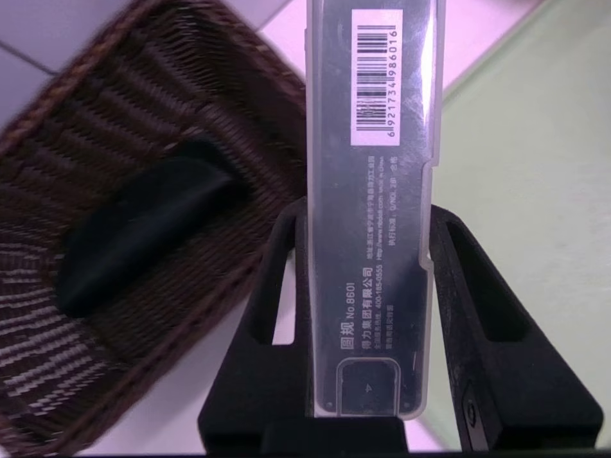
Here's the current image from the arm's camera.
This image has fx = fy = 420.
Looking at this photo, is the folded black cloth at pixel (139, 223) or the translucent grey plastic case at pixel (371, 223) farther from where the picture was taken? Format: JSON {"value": "folded black cloth"}
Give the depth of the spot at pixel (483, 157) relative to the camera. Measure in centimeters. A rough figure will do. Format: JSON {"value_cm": 31}
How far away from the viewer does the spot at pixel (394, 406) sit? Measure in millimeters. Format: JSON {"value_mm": 98}
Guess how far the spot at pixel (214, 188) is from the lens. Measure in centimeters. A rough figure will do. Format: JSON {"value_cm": 32}
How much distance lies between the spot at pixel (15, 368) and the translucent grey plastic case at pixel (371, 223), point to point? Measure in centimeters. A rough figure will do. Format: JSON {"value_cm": 32}
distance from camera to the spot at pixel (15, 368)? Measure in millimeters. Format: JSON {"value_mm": 301}
